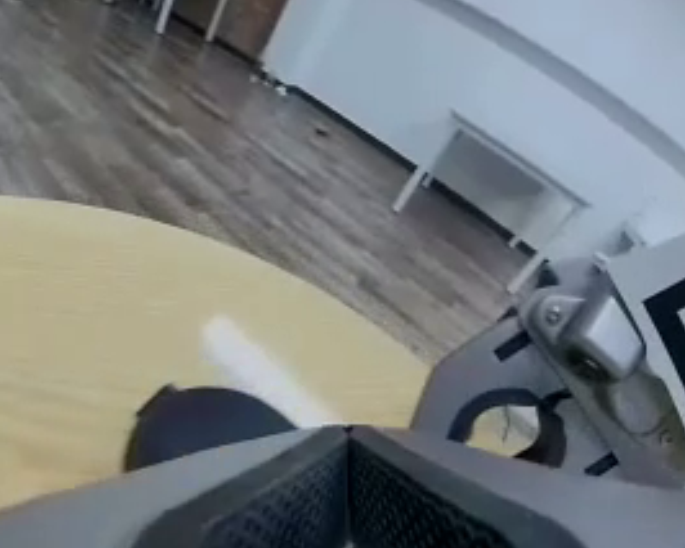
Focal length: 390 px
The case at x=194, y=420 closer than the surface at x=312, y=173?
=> Yep
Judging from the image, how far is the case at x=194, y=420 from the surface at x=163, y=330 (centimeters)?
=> About 7 cm
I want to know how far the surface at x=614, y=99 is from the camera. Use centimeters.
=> About 239 cm
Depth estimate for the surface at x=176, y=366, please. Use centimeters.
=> About 20 cm
